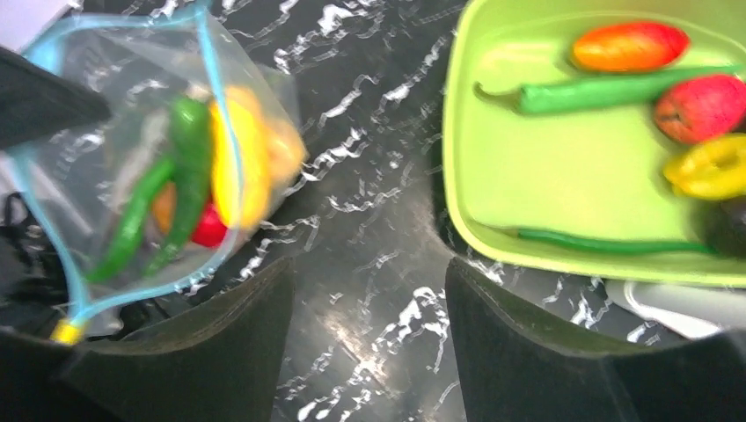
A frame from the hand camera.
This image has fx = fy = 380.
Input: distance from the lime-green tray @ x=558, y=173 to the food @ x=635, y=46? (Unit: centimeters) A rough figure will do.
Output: approximately 14 cm
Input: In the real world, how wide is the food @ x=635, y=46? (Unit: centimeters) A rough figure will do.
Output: approximately 5 cm
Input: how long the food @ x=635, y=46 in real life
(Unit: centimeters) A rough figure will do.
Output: approximately 11 cm
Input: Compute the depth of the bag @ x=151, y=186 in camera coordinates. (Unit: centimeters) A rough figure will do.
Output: approximately 29 cm
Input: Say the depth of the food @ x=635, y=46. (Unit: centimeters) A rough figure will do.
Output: approximately 38 cm
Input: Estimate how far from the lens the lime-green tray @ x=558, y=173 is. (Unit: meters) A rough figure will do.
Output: approximately 0.42 m
